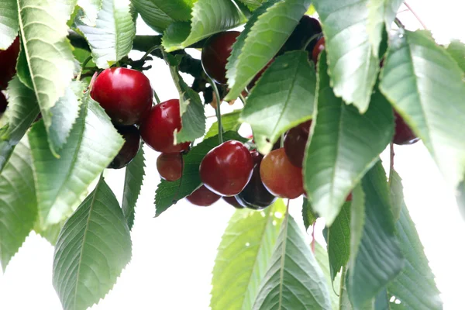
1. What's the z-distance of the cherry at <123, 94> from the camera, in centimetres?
40.7
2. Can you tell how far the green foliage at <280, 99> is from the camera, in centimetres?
33.7
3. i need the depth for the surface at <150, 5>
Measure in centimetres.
45.1
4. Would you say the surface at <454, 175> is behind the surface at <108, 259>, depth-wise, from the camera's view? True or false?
false
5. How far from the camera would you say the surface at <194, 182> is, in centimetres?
46.1
